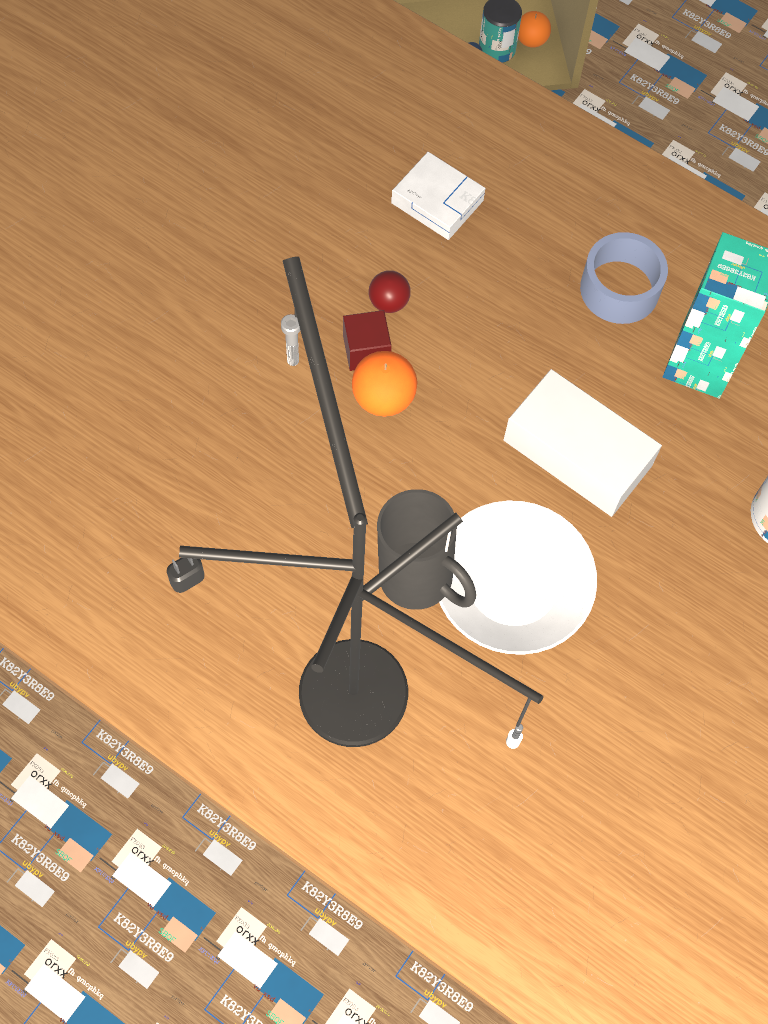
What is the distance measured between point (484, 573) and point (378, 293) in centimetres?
34.2

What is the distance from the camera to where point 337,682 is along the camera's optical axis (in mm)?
1464

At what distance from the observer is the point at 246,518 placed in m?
1.547

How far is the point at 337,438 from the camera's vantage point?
1.049m

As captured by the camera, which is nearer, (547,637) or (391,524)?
(391,524)

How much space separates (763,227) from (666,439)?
314 millimetres

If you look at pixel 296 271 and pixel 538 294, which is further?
pixel 538 294

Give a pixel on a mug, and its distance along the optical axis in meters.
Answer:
(420,574), 1.271 meters

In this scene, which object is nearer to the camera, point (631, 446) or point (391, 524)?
point (391, 524)

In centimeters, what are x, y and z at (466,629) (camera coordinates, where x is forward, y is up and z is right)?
(148.3, -12.1, 8.5)

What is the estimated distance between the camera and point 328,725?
144.6cm

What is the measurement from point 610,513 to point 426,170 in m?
0.471

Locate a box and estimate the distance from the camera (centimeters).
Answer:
(721, 317), 148.4 centimeters

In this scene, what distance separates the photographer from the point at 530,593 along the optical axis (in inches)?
59.78

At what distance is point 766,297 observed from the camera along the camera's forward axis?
4.766ft

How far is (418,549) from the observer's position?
1.192 metres

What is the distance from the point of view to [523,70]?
2817 millimetres

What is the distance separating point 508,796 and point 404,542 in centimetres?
28.5

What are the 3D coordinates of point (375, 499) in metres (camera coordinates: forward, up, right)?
(1.560, 0.014, -0.009)
